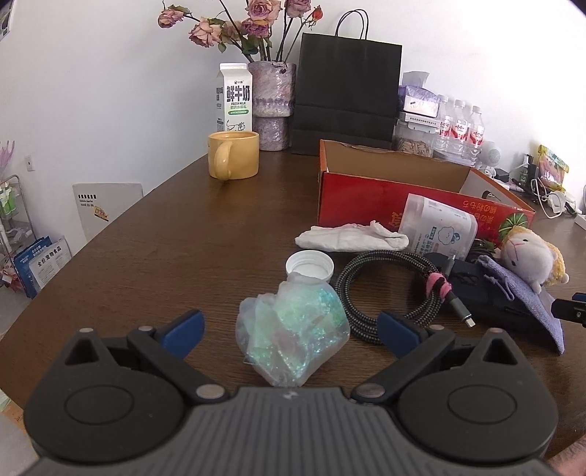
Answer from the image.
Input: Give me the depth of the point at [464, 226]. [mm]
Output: 236 mm
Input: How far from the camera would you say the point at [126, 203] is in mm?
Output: 929 mm
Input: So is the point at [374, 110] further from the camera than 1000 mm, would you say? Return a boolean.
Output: false
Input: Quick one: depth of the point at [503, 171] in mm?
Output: 680 mm
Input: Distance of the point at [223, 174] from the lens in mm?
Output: 421 mm
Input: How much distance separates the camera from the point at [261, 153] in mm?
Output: 656 mm
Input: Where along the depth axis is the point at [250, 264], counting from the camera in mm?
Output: 264 mm
